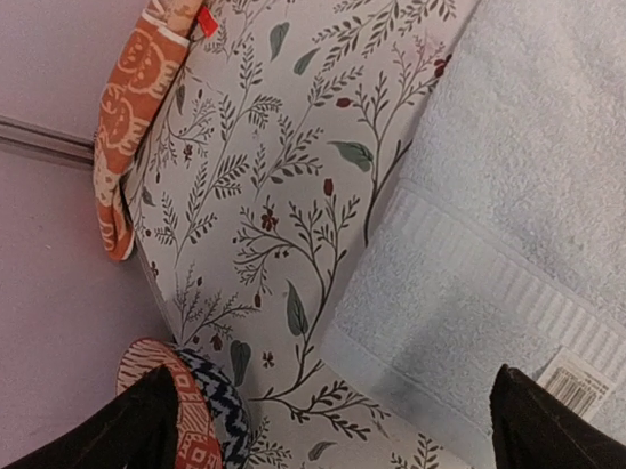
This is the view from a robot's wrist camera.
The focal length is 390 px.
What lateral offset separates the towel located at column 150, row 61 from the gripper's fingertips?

left: 17 centimetres

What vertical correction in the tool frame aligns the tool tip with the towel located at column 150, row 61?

up: 6 centimetres

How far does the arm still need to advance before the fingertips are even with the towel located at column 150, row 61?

~27 centimetres

